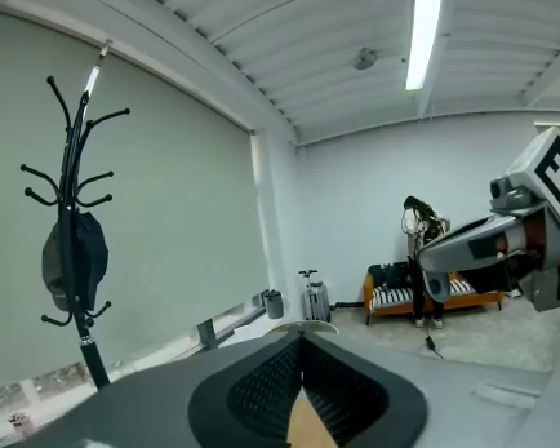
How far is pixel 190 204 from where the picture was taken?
1459 mm

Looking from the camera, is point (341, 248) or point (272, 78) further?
point (341, 248)

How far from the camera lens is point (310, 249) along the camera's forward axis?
3.014 metres

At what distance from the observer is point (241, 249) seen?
1.905 metres

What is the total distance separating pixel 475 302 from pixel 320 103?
3.184 meters

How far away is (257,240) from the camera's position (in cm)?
216.8

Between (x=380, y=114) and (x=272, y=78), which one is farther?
(x=380, y=114)

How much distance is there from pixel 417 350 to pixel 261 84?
3208 millimetres

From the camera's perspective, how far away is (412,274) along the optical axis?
179.5 centimetres

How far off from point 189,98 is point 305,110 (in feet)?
5.186

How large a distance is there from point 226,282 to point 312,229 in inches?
71.31

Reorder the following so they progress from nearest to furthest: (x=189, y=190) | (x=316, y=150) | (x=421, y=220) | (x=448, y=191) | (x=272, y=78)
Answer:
(x=189, y=190)
(x=421, y=220)
(x=272, y=78)
(x=448, y=191)
(x=316, y=150)

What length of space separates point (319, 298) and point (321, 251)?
0.915 m

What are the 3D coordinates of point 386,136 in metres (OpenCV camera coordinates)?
(1.611, -1.403, 2.634)

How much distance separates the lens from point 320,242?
302.4cm

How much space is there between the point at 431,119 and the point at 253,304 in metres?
3.717

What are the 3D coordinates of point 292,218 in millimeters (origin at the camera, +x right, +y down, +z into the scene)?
(161, -71, 2595)

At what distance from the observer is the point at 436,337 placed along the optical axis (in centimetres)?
138.1

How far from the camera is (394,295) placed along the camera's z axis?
6.506 feet

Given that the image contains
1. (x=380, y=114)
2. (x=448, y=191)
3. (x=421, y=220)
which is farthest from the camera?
(x=380, y=114)

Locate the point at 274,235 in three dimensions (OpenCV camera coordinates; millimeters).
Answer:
(-69, 132, 2231)

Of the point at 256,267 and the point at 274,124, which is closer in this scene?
the point at 256,267

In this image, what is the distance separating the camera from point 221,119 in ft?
6.304
